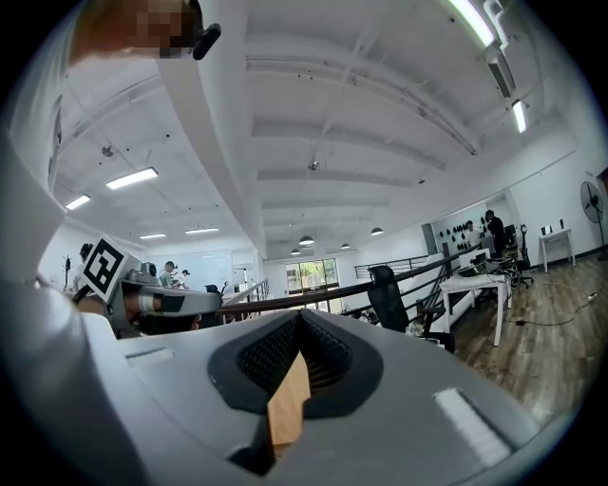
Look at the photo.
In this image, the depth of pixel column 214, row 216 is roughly 4.92 meters.
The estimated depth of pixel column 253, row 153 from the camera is 2.76 meters.
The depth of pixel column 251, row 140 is 2.40 meters.
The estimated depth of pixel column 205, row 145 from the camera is 0.83 meters.
